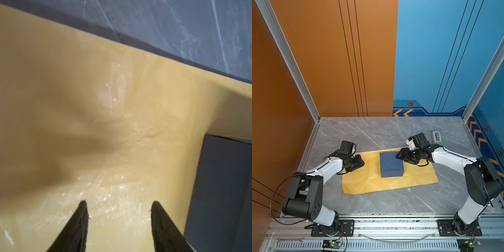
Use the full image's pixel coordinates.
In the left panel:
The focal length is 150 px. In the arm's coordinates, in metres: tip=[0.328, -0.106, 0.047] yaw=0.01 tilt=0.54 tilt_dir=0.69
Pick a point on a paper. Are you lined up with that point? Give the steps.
Paper: pixel (120, 101)
Where the gripper would land: (101, 185)
Gap right in the picture ≈ 0.017 m
Gap up in the picture ≈ 0.067 m
Picture right, in the arm's axes = (cos(yaw), sin(yaw)) = (cos(0.01), sin(0.01)) = (1.000, 0.010)
Picture up, in the arm's axes = (-sin(yaw), cos(yaw)) = (-0.010, 1.000)
Move = gap right × picture right + gap up × picture up = 0.017 × (1.000, 0.010) + 0.067 × (-0.010, 1.000) = (0.016, 0.067) m
New position = tip + move = (0.328, -0.106) + (0.016, 0.067) = (0.344, -0.039) m
Length of the move = √(0.016² + 0.067²) = 0.069 m
Lined up (within 0.02 m)? 0.069 ≥ 0.02, so no
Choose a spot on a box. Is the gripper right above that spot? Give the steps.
Box: pixel (232, 190)
Where the gripper would land: (101, 185)
Gap right in the picture ≈ 0.119 m
Gap up in the picture ≈ -0.013 m
Picture right, in the arm's axes = (cos(yaw), sin(yaw)) = (cos(0.01), sin(0.01)) = (1.000, 0.010)
Picture up, in the arm's axes = (-sin(yaw), cos(yaw)) = (-0.010, 1.000)
Move = gap right × picture right + gap up × picture up = 0.119 × (1.000, 0.010) + (-0.013) × (-0.010, 1.000) = (0.119, -0.012) m
New position = tip + move = (0.328, -0.106) + (0.119, -0.012) = (0.447, -0.118) m
Length of the move = √(0.119² + (-0.012)²) = 0.120 m
Lined up (within 0.02 m)? 0.120 ≥ 0.02, so no
